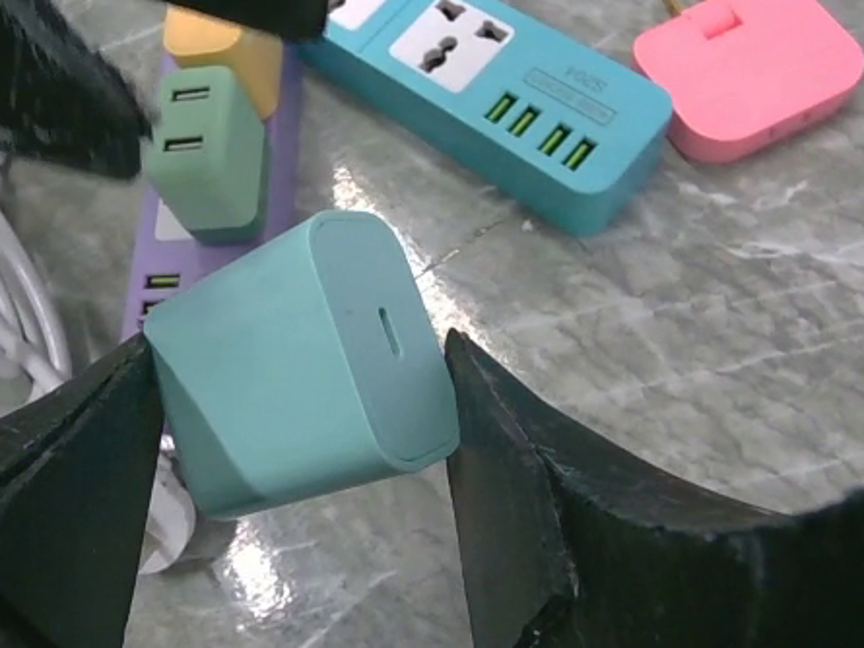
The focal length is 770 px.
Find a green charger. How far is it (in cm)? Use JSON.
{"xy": [204, 160], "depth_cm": 22.0}
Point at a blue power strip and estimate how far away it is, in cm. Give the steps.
Pixel: (523, 105)
Edges: (434, 147), (508, 6)
Span in pixels = √((508 − 434)² + (147 − 6)²) = 159 px
Physical span ≈ 5.7 cm
Distance from the camera = focal length × physical span ÷ span in pixels = 770 × 5.7 ÷ 159 = 27.6 cm
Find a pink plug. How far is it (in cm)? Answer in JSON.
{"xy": [756, 63], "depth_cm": 26.1}
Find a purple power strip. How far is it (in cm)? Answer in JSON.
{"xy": [166, 251], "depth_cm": 26.4}
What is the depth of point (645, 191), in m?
0.27
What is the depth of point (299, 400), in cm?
11.5
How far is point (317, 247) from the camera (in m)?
0.12
